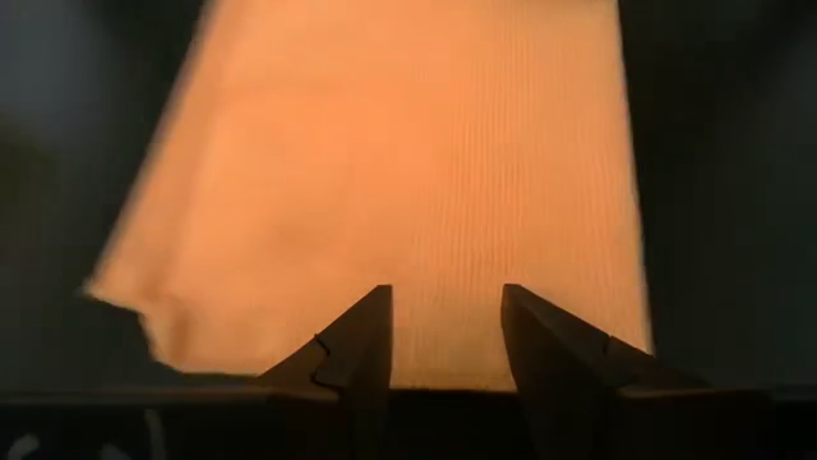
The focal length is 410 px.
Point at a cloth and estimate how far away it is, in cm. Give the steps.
Position in the image: (392, 146)
Edges: (133, 194), (635, 194)
Size in pixels = 635 - 133 = 502 px
Physical size ≈ 17.6 cm
Depth = focal length × physical size / size in pixels = 410 × 17.6 / 502 = 14.4 cm
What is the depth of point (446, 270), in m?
0.13
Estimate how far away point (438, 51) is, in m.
0.16
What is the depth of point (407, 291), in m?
0.13
